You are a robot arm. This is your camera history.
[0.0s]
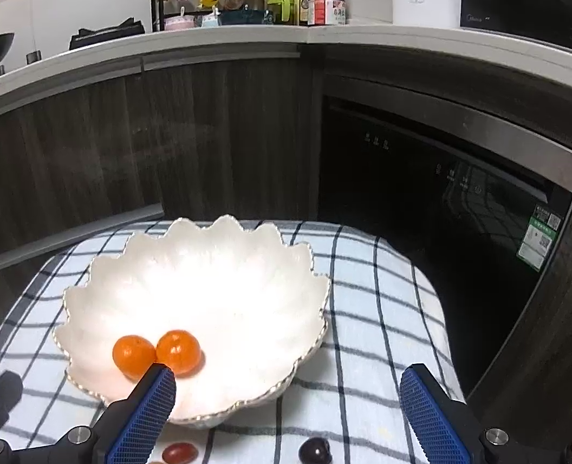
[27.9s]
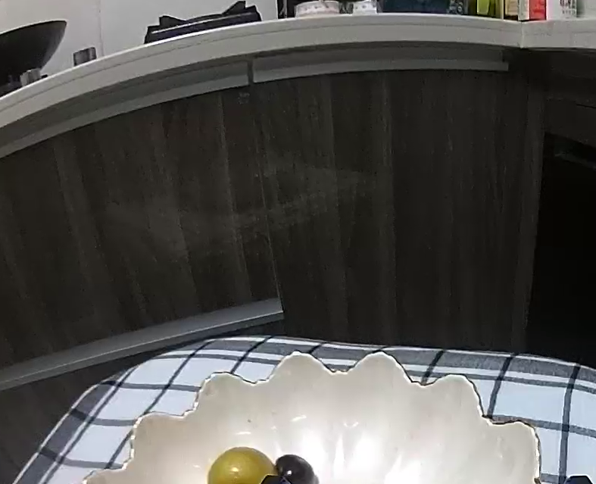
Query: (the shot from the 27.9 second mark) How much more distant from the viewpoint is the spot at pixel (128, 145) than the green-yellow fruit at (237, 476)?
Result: 327 mm.
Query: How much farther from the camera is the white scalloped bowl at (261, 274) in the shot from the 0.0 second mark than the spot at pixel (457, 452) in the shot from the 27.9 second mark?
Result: 143 mm.
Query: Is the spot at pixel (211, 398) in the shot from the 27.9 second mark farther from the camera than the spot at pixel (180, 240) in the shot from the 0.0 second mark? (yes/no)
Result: No.
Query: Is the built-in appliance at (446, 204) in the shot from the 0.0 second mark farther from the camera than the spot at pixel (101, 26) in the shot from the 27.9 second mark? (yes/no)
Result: No.
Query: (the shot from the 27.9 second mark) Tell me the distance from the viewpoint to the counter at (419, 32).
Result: 565 mm.
